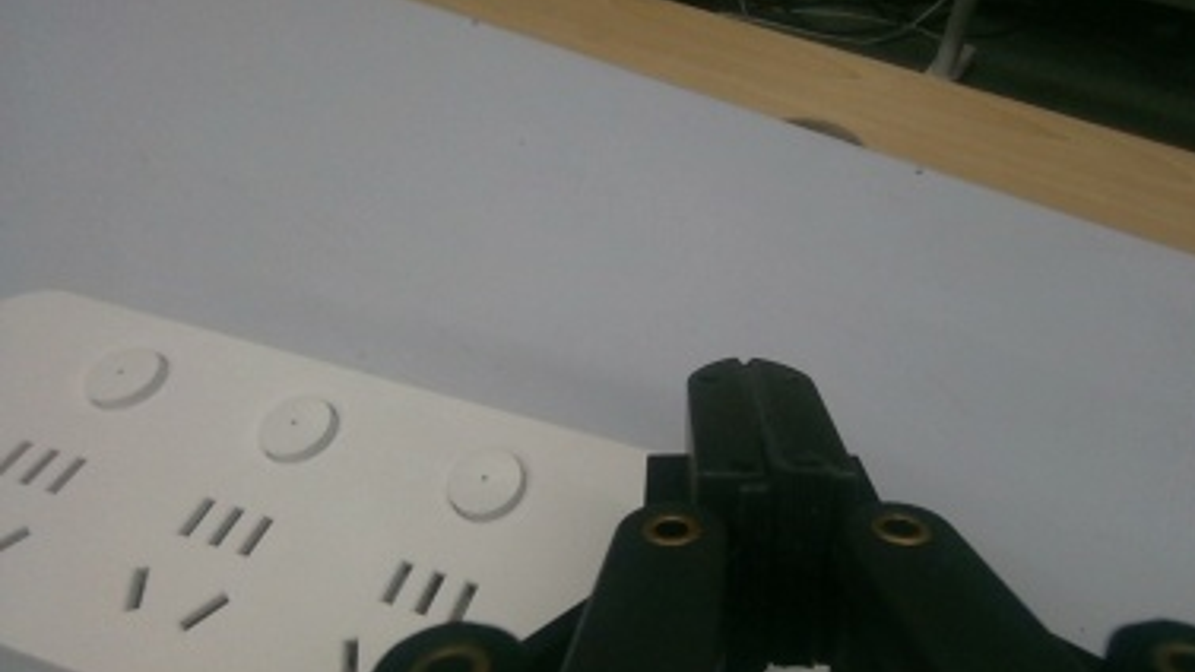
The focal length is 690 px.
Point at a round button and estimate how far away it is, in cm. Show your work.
Location: (486, 477)
Edge pixels: (448, 486), (524, 486)
Size in the image = 524 - 448 = 76 px
Real size ≈ 1.4 cm
Distance from the camera = focal length * real size / size in the image = 690 * 1.4 / 76 = 12.7 cm
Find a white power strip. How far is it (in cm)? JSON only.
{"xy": [274, 508], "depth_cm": 12.8}
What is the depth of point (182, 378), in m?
0.145
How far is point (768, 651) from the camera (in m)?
0.076
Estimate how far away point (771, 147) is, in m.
0.250
